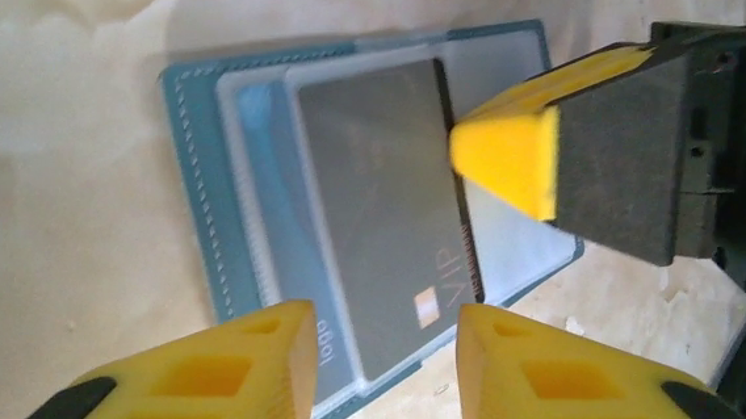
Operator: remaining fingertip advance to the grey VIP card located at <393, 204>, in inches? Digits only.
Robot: 2.5
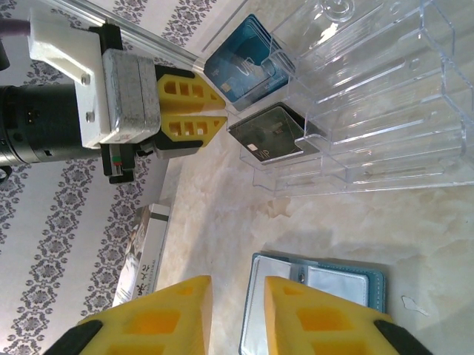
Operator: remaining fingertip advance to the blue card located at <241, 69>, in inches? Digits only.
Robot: 8.0
